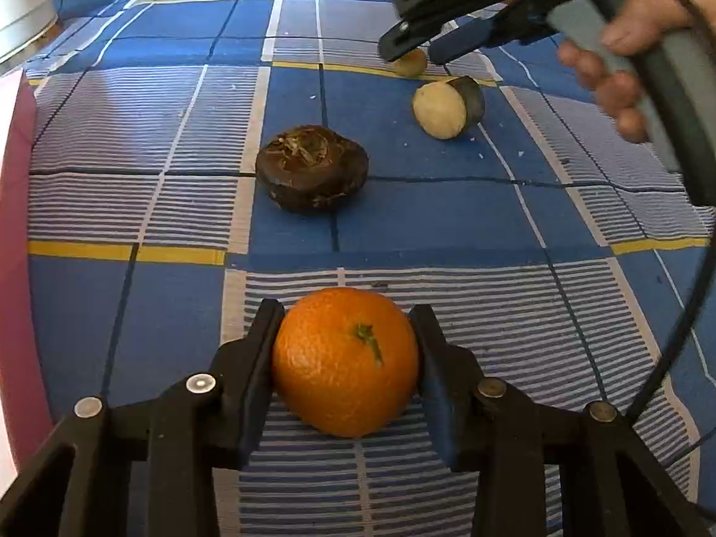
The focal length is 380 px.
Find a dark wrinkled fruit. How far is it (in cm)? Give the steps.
Position in the image: (312, 168)
Edge pixels: (271, 198), (349, 139)
Apparent size = √((349 - 271)² + (198 - 139)²) = 98 px
Real size ≈ 4.1 cm
Depth = focal length × real size / apparent size = 380 × 4.1 / 98 = 15.9 cm
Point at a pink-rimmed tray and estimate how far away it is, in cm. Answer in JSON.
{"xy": [15, 227], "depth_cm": 11.3}
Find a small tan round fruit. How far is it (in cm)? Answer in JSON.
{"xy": [410, 62], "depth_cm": 24.1}
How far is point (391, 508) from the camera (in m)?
0.084
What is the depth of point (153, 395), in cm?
9.8
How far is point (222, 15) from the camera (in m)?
0.302
